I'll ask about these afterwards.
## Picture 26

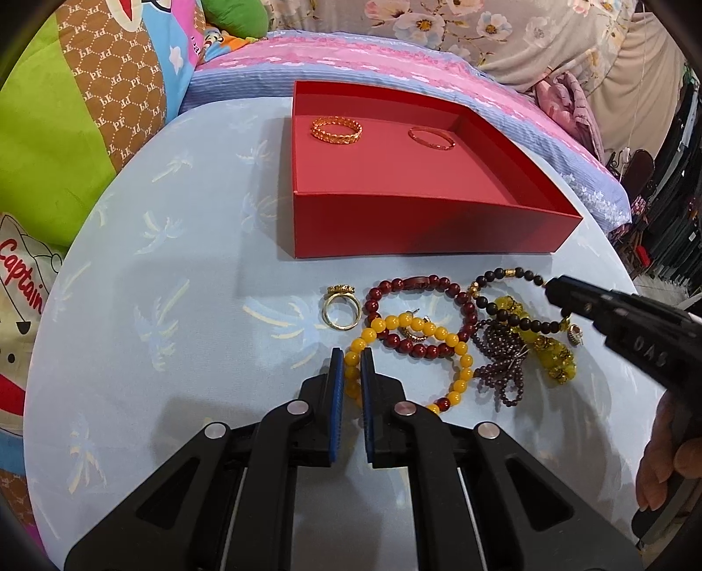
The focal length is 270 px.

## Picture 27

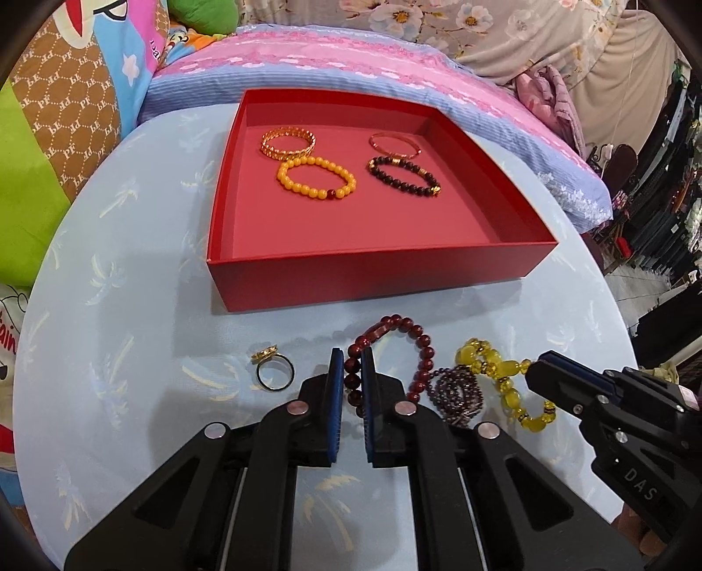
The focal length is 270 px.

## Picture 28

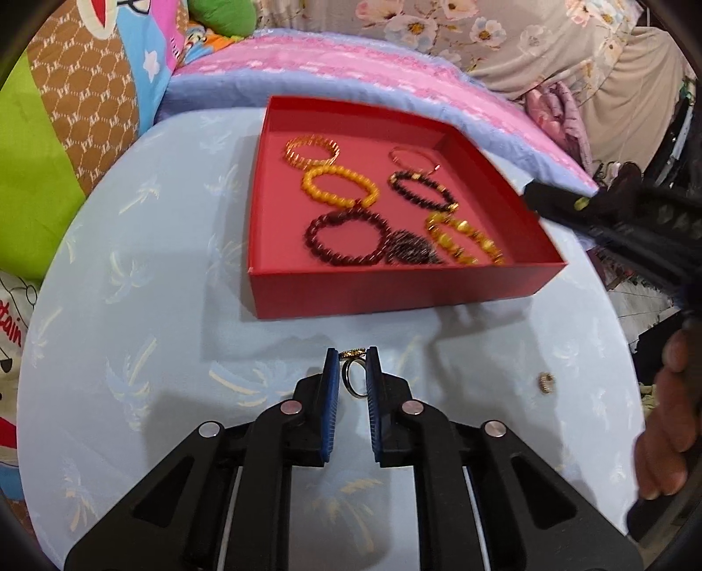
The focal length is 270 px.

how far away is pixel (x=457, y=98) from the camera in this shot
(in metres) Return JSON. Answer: {"value_m": 0.514}
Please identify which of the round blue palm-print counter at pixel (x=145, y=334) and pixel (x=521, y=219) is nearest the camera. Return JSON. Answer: {"value": "round blue palm-print counter at pixel (x=145, y=334)"}
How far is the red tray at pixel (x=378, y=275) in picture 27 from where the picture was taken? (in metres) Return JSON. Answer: {"value_m": 0.143}
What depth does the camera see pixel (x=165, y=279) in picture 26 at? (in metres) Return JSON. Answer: {"value_m": 0.140}
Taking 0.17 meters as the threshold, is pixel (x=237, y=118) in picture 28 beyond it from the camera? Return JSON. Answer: {"value": true}
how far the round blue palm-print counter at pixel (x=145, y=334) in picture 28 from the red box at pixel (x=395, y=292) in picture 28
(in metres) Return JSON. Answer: {"value_m": 0.154}
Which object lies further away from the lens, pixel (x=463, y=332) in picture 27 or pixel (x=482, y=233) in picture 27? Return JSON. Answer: {"value": "pixel (x=482, y=233) in picture 27"}
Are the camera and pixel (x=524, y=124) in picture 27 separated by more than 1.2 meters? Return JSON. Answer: {"value": false}
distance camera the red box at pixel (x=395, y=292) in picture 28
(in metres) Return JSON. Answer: {"value_m": 0.150}
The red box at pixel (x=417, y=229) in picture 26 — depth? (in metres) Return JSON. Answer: {"value_m": 0.154}
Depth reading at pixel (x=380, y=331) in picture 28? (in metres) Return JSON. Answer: {"value_m": 0.167}
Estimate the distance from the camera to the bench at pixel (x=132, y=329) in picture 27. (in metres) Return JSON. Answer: {"value_m": 0.124}
